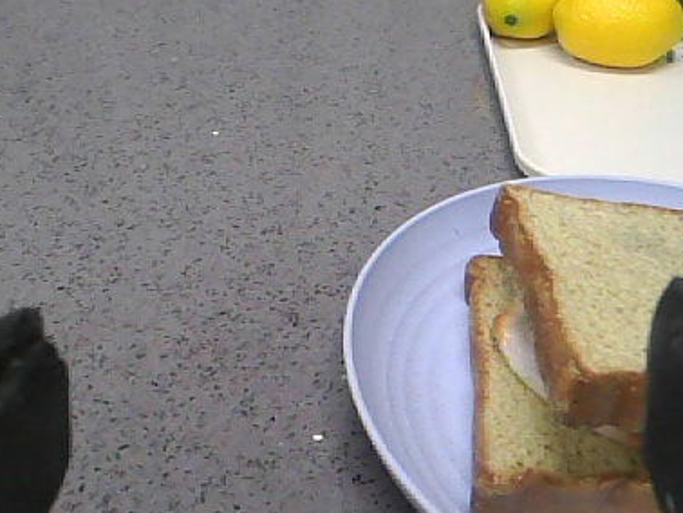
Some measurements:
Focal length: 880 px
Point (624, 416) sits 25.0 cm from the camera.
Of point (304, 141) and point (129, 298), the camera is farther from point (304, 141).
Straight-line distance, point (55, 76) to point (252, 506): 34.2 cm.
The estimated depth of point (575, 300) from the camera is 26.9 cm.
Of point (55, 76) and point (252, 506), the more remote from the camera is point (55, 76).
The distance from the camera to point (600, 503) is 26.9 cm.
